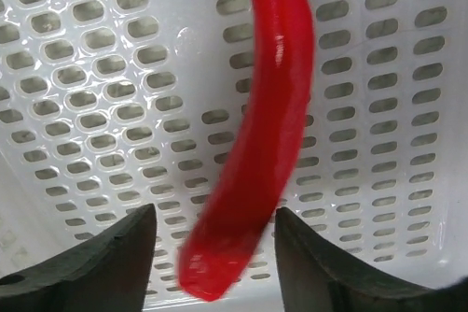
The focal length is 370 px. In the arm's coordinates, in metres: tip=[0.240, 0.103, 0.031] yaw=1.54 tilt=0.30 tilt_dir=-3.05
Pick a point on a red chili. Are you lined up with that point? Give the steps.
Red chili: pixel (270, 125)
Spot straight below the gripper: (213, 215)
Gap right in the image ≈ 0.021 m
Gap up in the image ≈ 0.042 m
Image right, in the arm's axes = (cos(yaw), sin(yaw)) = (cos(1.54), sin(1.54)) = (0.031, 1.000)
Image up, in the arm's axes = (-sin(yaw), cos(yaw)) = (-1.000, 0.031)
Move = gap right × image right + gap up × image up = 0.021 × (0.031, 1.000) + 0.042 × (-1.000, 0.031) = (-0.041, 0.022) m
New position = tip + move = (0.240, 0.103) + (-0.041, 0.022) = (0.199, 0.125) m
Distance to move = √((-0.041)² + 0.022²) = 0.047 m
Lined up (within 0.02 m)? 0.047 ≥ 0.02, so no
